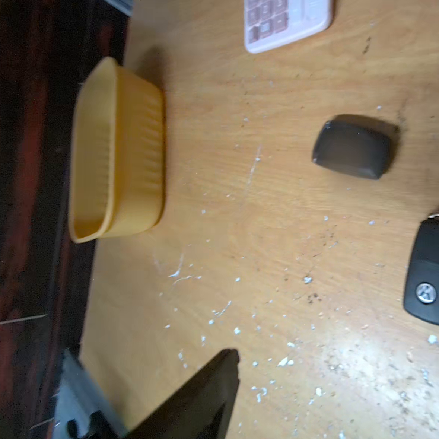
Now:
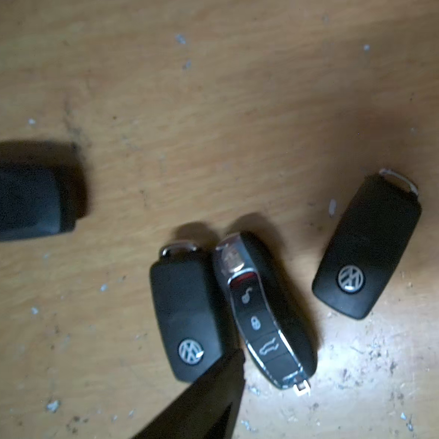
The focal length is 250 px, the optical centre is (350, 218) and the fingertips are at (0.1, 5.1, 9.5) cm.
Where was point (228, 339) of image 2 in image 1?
out of view
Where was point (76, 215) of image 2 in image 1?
[384, 171]
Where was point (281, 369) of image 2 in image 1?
out of view
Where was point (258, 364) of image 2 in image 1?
out of view
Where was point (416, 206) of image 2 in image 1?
out of view
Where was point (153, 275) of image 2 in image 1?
[421, 228]
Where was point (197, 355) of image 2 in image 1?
[431, 298]
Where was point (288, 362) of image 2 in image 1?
out of view
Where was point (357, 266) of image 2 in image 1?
out of view
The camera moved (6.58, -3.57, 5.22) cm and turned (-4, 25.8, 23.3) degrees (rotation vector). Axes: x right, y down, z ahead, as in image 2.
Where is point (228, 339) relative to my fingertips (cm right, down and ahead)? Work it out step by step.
In image 1: out of view, so can't triangulate
Depth ≈ 12.9 cm
Right of the camera ≈ -6.3 cm
Down from the camera ≈ 5.8 cm
From the fingertips = (right, down, depth) - fingertips = (-6.3, 5.8, 12.9) - (0.1, 5.1, 9.5) = (-6.4, 0.7, 3.4) cm
Between the fingers? no
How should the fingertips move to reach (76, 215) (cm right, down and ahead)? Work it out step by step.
In image 1: (384, 171)
Lens distortion: small
With the camera's turn undone = (384, 171) rotated by (4, -25.8, -23.3) degrees = (244, 163)
Shift in x = 244 - 76 = 168 px
Pixels from centre = 244 - 350 = -106 px
Depth = (focal length · move right - pixels from centre · move ahead) / shift = (250 · 6.58 - (-106) · 5.22) / 168 = (1645 - (-553.32)) / 168 = 2198.32 / 168 = 13.1 cm
Right of the camera = (x - centre x) · depth / focal length = (76 - 350) · 13.1 / 250 = -14.4 cm
Down from the camera = (y - centre y) · depth / focal length = (215 - 218) · 13.1 / 250 = -0.2 cm
From the fingertips = (right, down, depth) - fingertips = (-14.4, -0.2, 13.1) - (0.1, 5.1, 9.5) = (-14.5, -5.3, 3.6) cm
Between the fingers? no
